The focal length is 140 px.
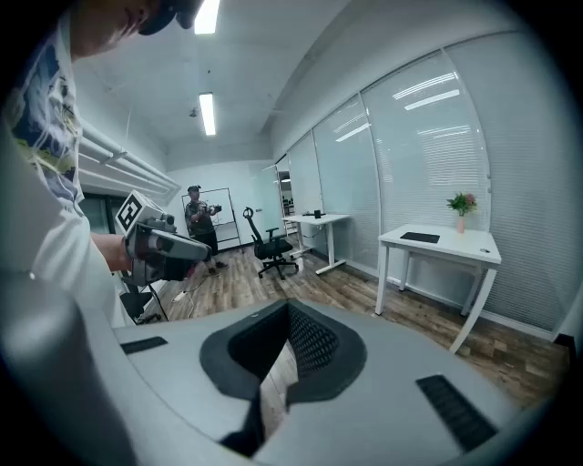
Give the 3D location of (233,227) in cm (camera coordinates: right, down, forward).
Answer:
(-175.3, -11.9, 398.0)

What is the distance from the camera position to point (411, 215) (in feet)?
3.96

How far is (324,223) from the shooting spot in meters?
1.82

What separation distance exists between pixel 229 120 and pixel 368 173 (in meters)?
3.91

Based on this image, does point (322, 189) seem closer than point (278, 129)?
Yes

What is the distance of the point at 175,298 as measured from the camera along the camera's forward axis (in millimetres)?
1747

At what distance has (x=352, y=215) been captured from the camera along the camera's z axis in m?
1.98

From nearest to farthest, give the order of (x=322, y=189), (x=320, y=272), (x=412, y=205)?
(x=412, y=205), (x=320, y=272), (x=322, y=189)

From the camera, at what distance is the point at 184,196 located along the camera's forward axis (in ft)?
10.58

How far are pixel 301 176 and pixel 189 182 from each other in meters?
3.28

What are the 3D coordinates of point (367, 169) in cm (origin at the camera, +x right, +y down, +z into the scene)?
(98.7, -79.9, 157.6)

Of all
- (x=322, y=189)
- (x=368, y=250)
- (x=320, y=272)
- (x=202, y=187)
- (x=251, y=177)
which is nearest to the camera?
(x=368, y=250)

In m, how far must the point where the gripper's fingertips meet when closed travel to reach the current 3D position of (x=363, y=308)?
1.59

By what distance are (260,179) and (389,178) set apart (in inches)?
151.83

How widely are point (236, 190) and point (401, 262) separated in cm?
433.4

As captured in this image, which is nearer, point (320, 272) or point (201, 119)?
point (320, 272)

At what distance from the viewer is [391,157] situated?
1.25 m

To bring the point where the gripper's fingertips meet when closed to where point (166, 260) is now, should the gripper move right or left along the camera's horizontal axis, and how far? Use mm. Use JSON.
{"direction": "left", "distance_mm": 210}

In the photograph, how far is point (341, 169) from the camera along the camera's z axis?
6.560 ft

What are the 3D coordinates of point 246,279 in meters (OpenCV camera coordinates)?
(-0.783, 0.847, 2.247)

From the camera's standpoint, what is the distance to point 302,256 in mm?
2988

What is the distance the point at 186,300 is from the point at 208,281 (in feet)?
1.98

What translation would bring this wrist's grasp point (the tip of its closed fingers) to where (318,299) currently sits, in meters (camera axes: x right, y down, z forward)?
(0.328, 0.777, 1.433)

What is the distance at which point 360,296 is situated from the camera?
1456 mm

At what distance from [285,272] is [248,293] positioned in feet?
2.48

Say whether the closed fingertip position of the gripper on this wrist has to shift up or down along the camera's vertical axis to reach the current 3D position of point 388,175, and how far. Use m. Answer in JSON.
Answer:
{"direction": "up", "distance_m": 0.703}
